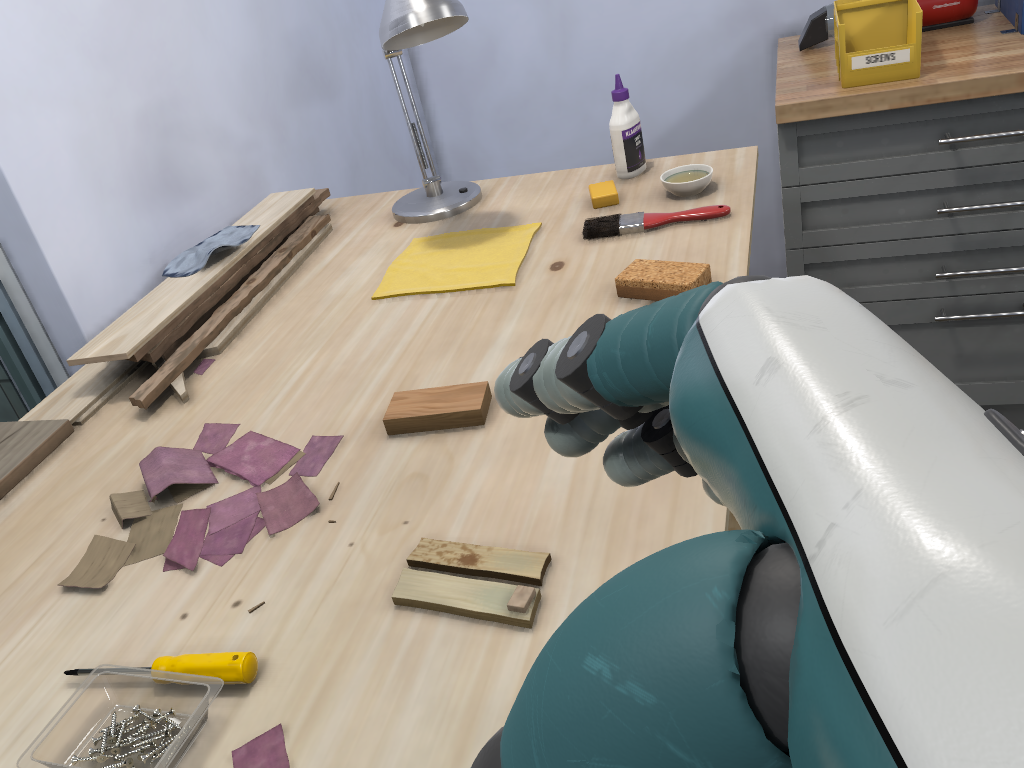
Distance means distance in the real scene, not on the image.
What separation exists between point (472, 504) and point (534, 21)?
1887mm

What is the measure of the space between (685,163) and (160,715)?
125.3 centimetres

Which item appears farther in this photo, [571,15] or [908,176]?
[571,15]

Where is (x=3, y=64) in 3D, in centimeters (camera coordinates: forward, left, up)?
(127.7, 70.0, 44.0)

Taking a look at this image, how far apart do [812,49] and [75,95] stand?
1592 millimetres

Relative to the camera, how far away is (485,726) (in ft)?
2.23

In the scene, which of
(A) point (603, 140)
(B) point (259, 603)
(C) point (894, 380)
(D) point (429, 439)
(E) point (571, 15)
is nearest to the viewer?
(C) point (894, 380)

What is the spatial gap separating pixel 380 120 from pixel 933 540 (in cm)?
244.6

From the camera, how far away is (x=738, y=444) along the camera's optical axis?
0.371ft

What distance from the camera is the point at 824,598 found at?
0.09m

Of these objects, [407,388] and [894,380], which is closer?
[894,380]

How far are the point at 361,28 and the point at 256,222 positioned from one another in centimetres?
91.3

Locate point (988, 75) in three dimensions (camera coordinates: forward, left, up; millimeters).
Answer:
(1733, -890, 576)

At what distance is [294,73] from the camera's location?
2.00 m

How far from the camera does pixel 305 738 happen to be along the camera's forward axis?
70.4 centimetres

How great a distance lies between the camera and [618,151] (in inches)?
63.08

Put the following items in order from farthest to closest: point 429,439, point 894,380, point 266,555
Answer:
point 429,439 > point 266,555 > point 894,380

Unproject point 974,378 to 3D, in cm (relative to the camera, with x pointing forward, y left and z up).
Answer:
(209.9, -104.6, 1.2)

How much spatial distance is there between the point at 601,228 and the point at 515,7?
1.28 m

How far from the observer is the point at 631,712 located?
0.323 ft

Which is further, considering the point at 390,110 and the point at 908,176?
the point at 390,110

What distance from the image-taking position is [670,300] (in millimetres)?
159

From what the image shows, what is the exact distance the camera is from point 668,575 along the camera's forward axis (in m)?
0.10
